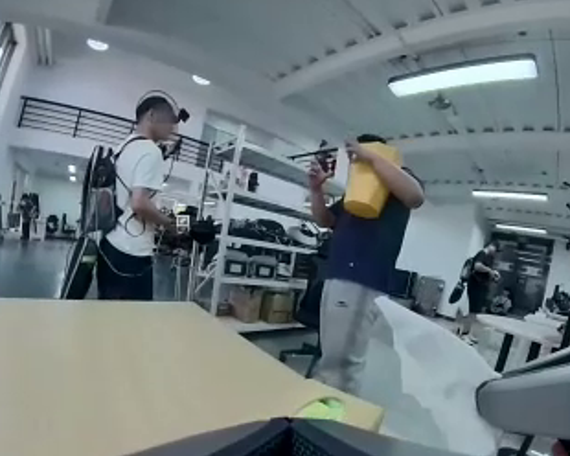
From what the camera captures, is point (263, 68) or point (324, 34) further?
point (263, 68)

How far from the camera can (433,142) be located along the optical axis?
3822 millimetres

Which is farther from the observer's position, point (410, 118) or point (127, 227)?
point (410, 118)

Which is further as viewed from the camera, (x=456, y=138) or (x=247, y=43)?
(x=456, y=138)

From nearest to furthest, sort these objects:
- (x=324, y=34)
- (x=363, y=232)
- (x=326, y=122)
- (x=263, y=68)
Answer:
(x=363, y=232)
(x=324, y=34)
(x=263, y=68)
(x=326, y=122)

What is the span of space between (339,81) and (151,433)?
3.50m

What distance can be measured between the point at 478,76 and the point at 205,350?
257.7 centimetres

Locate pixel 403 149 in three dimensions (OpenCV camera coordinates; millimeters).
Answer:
(1814, -1261, 4168)

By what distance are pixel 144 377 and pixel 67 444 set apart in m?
0.19

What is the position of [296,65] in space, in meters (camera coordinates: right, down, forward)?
(0.120, -1.761, 2.894)

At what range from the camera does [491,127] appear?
10.046ft

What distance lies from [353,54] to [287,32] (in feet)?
2.05

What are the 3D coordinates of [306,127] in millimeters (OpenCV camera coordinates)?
(280, -1369, 3784)

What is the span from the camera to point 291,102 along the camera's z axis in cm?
350.3

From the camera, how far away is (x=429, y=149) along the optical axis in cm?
388.4

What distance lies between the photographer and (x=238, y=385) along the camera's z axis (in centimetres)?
43.0

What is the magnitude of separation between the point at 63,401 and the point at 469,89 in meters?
3.61

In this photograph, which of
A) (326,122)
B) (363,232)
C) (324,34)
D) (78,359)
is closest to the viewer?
(78,359)

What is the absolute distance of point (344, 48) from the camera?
2.49 metres

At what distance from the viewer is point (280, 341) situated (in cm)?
277.7

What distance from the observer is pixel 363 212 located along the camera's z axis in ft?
3.71

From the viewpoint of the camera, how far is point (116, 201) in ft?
4.12

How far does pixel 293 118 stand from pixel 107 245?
9.744ft
